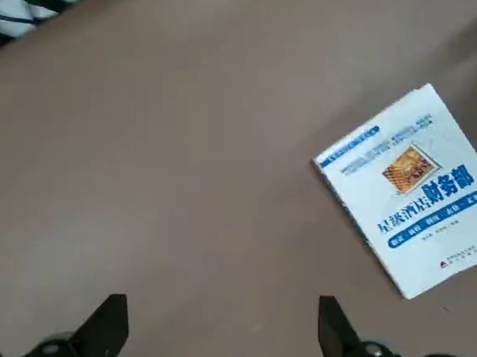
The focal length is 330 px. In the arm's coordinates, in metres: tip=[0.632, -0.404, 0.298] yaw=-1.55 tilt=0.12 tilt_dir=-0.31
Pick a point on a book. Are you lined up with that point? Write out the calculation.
Book: pixel (428, 206)
Spot straight below the gripper: (231, 228)
Error right in the image ~ 0.261 m
Error up in the image ~ 0.030 m
Image right, in the arm's axes = (cos(yaw), sin(yaw)) = (cos(-1.55), sin(-1.55)) = (0.021, -1.000)
Image up, in the arm's axes = (-sin(yaw), cos(yaw)) = (1.000, 0.021)
Move = error right * image right + error up * image up = 0.261 * (0.021, -1.000) + 0.030 * (1.000, 0.021) = (0.035, -0.260) m
Target = tip + move = (0.632, -0.404) + (0.035, -0.260) = (0.667, -0.664) m
Length of the move = sqrt(0.035**2 + (-0.260)**2) = 0.262 m
Lined up (within 0.02 m)? 0.262 >= 0.02, so no
